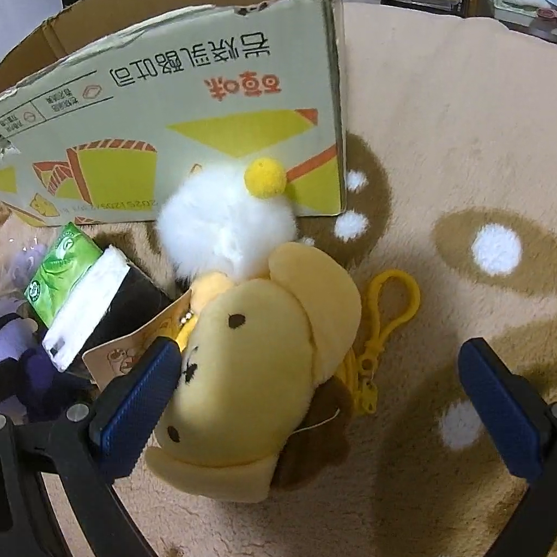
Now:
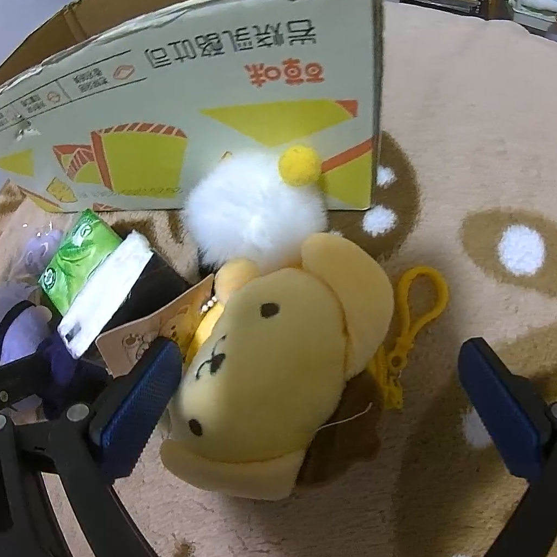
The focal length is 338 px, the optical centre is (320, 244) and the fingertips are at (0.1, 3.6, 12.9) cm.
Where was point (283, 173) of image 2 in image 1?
[249, 186]
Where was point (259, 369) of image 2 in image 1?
[230, 378]
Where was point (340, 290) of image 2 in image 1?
[306, 300]
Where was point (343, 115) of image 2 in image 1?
[304, 124]
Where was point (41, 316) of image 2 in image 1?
[26, 327]
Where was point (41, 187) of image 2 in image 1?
[25, 202]
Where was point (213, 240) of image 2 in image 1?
[185, 255]
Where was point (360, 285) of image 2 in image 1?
[326, 294]
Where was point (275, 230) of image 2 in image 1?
[245, 243]
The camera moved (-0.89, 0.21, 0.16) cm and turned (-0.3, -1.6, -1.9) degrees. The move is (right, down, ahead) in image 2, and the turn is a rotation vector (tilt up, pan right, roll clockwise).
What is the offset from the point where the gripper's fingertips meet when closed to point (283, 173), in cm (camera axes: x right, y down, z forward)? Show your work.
Same point in image 1: (249, 186)
Lens distortion: small
Without the rotation = (249, 186) rotated by (0.3, 1.6, 1.9) degrees = (261, 182)
Disparity in x = 261 − 283 = -22 px
Pixels from centre = 261 − 320 = -59 px
Depth = (focal length × move right − pixels from centre × move ahead) / disparity = (338 × (-0.89) − (-59) × 0.16) / (-22) = (-300.82 − (-9.44)) / (-22) = -291.38 / (-22) = 13.2 cm
Right of the camera = (x − centre x) × depth / focal length = (283 − 320) × 13.2 / 338 = -1.4 cm
Down from the camera = (y − centre y) × depth / focal length = (173 − 244) × 13.2 / 338 = -2.8 cm
From the fingertips = (right, down, depth) − fingertips = (-1.4, -2.8, 13.2) − (0.1, 3.6, 12.9) = (-1.5, -6.4, 0.3) cm
Between the fingers? no
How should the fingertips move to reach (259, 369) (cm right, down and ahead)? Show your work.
Same point in image 1: (230, 378)
Lens distortion: too large to triangulate
Depth ≈ 9.4 cm
Right of the camera ≈ -1.8 cm
Down from the camera ≈ 3.7 cm
From the fingertips = (right, down, depth) − fingertips = (-1.8, 3.7, 9.4) − (0.1, 3.6, 12.9) = (-1.9, 0.1, -3.5) cm
Between the fingers? maybe
